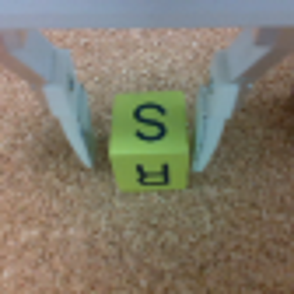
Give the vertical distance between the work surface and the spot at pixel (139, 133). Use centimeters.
About 3.4 cm

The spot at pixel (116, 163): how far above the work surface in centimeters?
About 2.6 cm

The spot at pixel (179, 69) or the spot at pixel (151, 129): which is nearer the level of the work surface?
The spot at pixel (179, 69)

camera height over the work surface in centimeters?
About 16.2 cm

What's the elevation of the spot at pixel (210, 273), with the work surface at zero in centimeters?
About 0.0 cm

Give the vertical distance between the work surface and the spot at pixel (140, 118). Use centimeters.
About 3.4 cm

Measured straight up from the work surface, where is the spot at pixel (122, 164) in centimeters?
About 2.5 cm

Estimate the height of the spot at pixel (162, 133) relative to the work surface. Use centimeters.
About 3.3 cm

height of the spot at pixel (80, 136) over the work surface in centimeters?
About 1.8 cm

